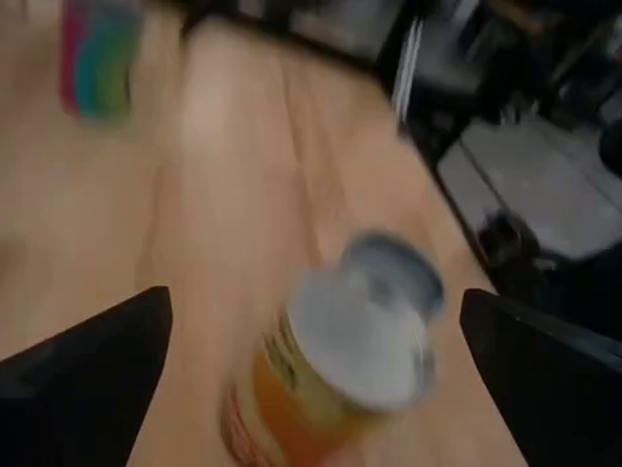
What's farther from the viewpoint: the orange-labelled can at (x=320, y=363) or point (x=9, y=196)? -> point (x=9, y=196)
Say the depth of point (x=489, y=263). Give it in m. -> 0.466 m
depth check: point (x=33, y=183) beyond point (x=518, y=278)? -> no
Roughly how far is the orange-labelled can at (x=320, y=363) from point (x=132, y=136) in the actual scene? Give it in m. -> 0.287 m
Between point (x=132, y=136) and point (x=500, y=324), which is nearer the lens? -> point (x=500, y=324)
